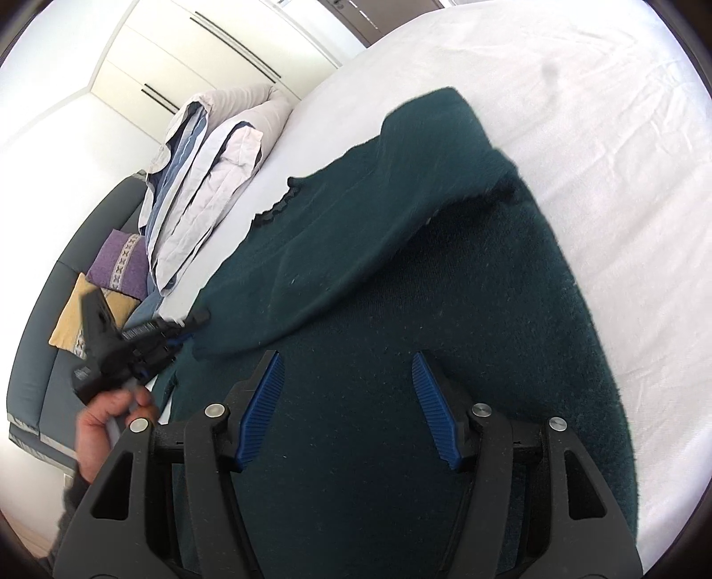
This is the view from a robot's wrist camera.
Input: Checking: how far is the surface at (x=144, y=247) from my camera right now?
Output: 120.0 centimetres
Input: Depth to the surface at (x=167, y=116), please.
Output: 167.8 centimetres
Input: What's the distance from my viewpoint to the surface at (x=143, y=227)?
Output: 92.3 centimetres
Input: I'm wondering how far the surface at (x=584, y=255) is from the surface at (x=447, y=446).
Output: 11.6 centimetres
